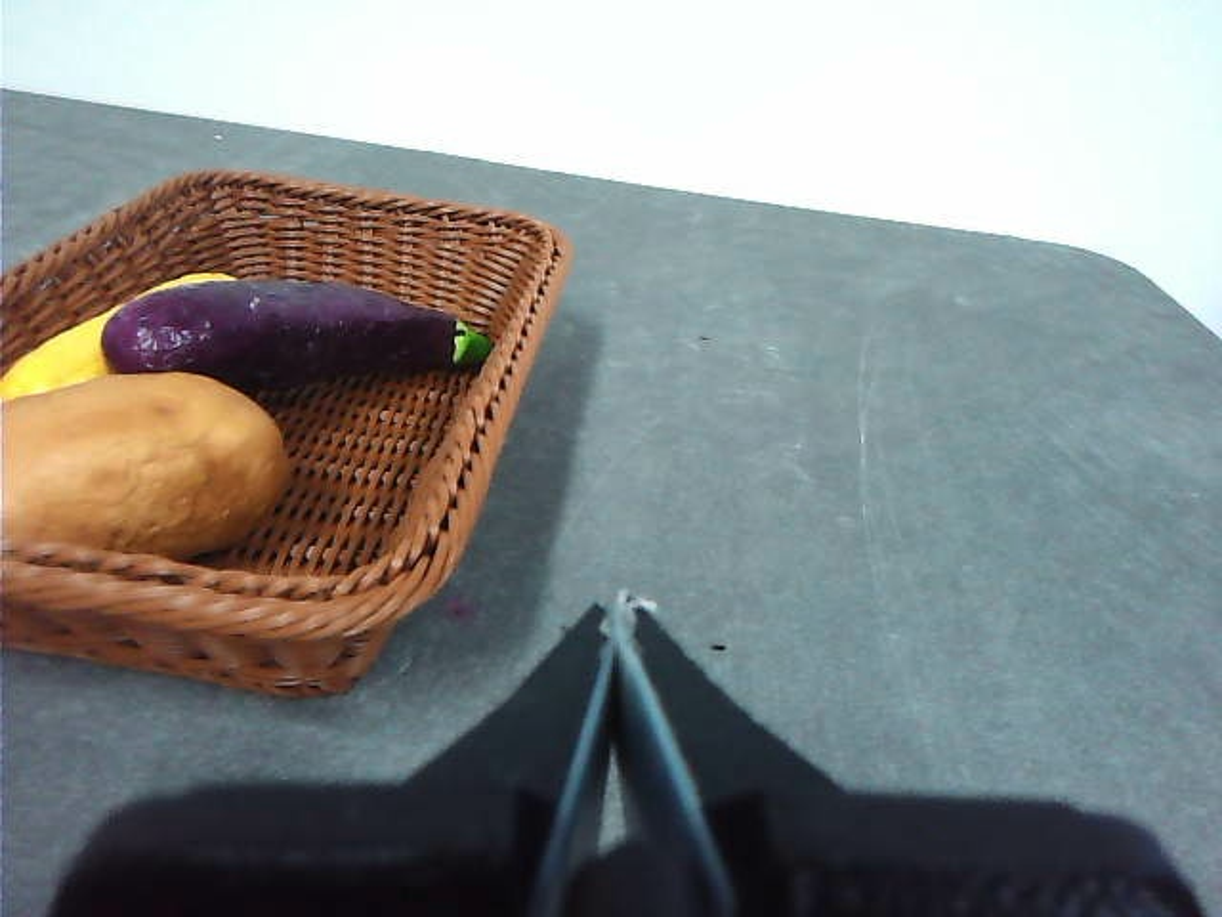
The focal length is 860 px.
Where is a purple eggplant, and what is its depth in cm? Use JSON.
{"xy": [256, 335], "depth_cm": 28.7}
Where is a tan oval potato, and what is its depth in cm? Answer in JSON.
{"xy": [159, 463], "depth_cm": 23.2}
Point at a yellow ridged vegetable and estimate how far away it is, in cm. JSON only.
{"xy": [69, 358], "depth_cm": 26.9}
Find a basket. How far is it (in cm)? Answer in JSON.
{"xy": [291, 612], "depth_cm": 19.7}
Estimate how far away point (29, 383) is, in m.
0.26
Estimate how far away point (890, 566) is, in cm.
34.2
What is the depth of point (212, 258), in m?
0.40
